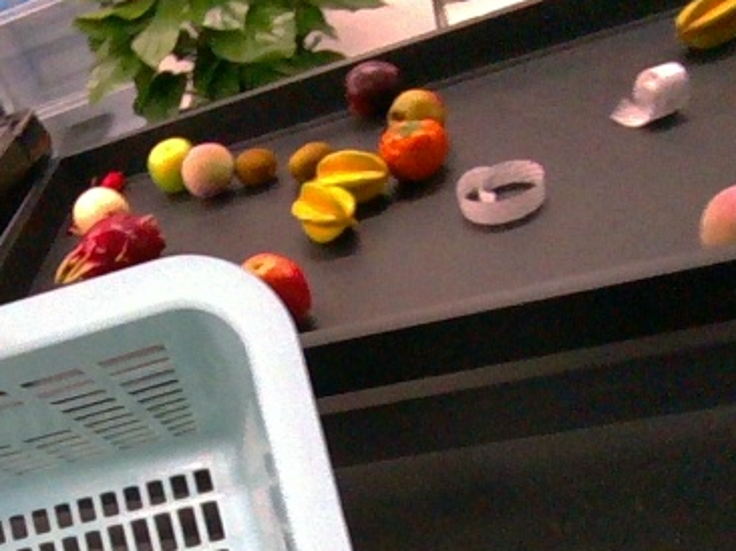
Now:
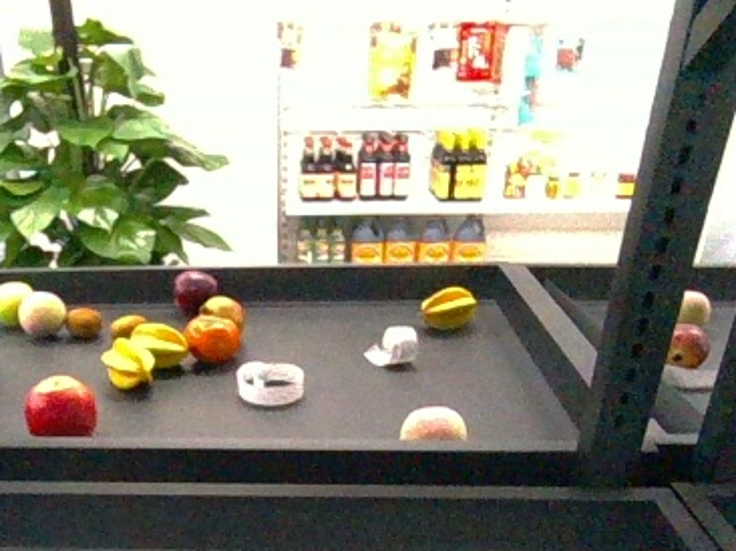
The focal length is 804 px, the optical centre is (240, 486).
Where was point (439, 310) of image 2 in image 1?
[705, 22]
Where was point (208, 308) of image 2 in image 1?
[398, 111]
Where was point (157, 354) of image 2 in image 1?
[354, 190]
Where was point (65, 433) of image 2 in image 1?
hidden
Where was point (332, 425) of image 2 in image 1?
[597, 231]
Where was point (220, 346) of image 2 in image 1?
[425, 158]
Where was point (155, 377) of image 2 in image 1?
[358, 218]
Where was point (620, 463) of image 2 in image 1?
out of view
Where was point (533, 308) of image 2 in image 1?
out of view
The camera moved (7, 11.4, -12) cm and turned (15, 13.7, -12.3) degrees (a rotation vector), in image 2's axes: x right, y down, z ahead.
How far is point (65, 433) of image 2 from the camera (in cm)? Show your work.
Match in image 1: hidden, so can't triangulate
Estimated depth ≈ 105.3 cm
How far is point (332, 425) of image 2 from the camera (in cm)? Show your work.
Match in image 1: (597, 231)
Lens distortion: small
Corrected for the turn = (597, 231) rotated by (-15, -13.7, 12.3) degrees = (397, 512)
Parallax in y = 512 - 425 = 87 px
Pixels from centre = 512 - 486 = 26 px
Depth = (focal length * move down - pixels from centre * move ahead) / parallax = (804 * 11.4 - 26 * (-12)) / 87 = (9165.6 - (-312)) / 87 = 9477.6 / 87 = 108.9 cm
